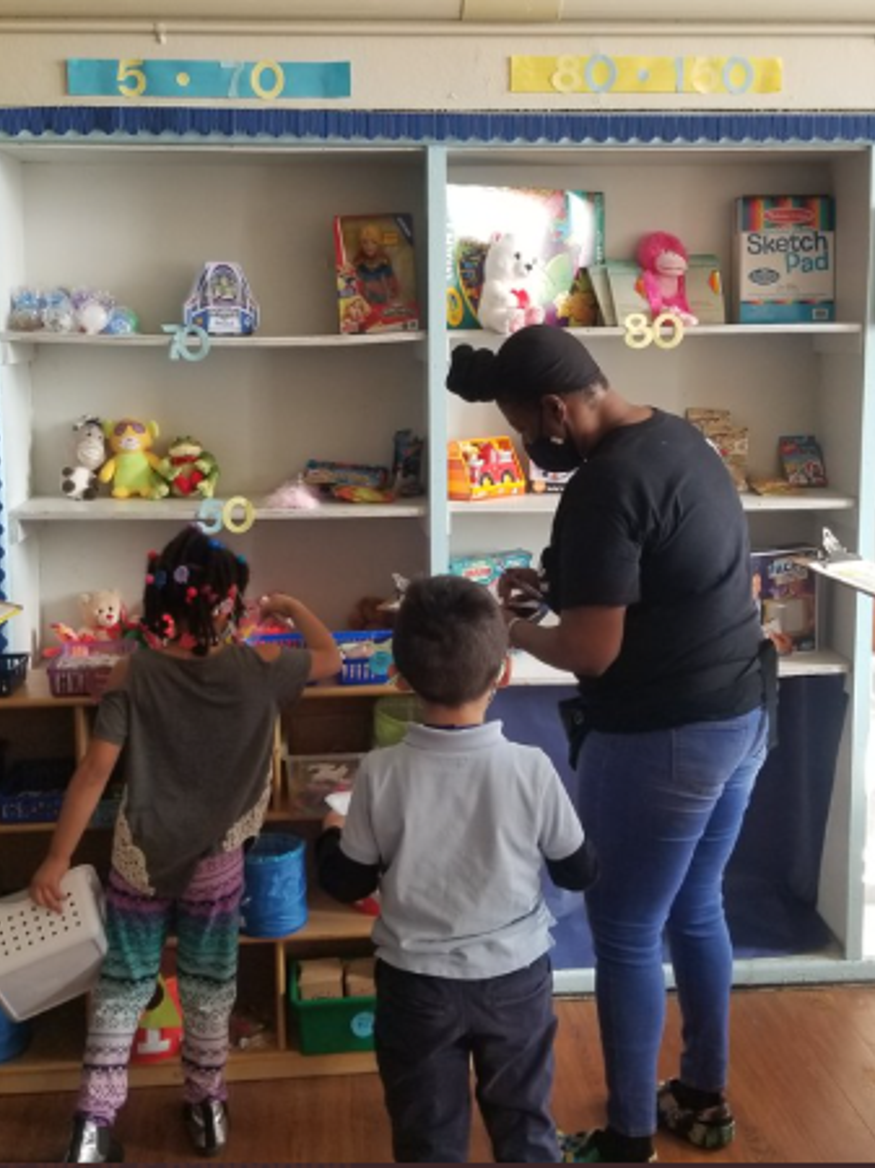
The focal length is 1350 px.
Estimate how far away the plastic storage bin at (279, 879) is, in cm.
271.1
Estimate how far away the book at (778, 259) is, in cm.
312.1
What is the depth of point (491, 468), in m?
3.10
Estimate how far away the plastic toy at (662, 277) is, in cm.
308.4
